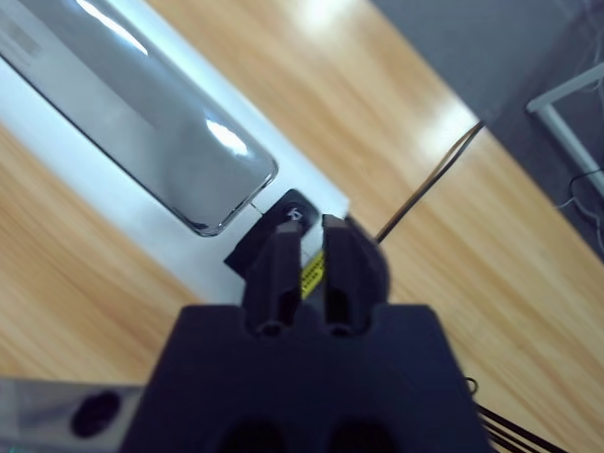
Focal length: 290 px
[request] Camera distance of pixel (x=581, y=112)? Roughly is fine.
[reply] 1.54 m
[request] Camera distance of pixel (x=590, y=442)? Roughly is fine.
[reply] 0.42 m
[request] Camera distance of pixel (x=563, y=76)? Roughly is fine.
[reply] 1.53 m
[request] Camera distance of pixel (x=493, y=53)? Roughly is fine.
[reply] 1.44 m
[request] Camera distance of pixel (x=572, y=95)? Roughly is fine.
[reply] 1.55 m
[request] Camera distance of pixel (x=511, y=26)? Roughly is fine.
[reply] 1.49 m
